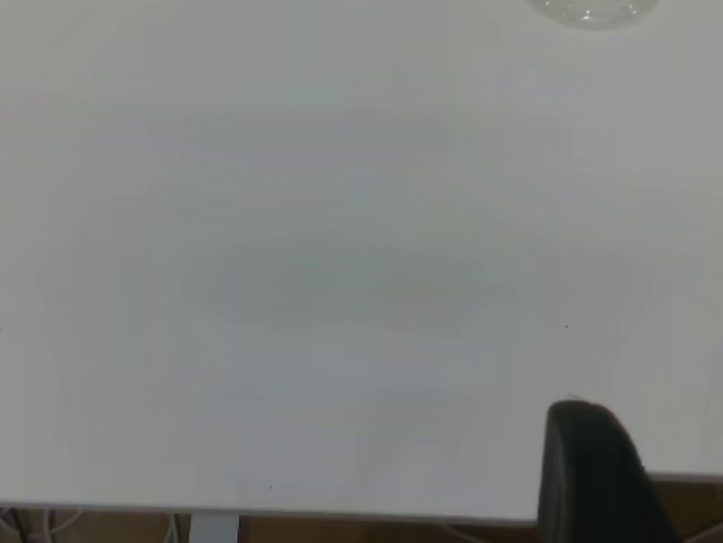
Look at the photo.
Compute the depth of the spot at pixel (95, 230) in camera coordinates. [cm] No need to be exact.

Maybe 51 cm.

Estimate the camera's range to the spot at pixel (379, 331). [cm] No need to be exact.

Around 49 cm.

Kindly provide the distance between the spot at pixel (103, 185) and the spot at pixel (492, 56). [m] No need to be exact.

Straight line: 0.24 m.

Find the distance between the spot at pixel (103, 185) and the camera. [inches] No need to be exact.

Depth: 21 in.

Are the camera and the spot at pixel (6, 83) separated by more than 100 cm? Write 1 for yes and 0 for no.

0

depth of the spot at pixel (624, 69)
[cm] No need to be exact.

Its depth is about 55 cm.

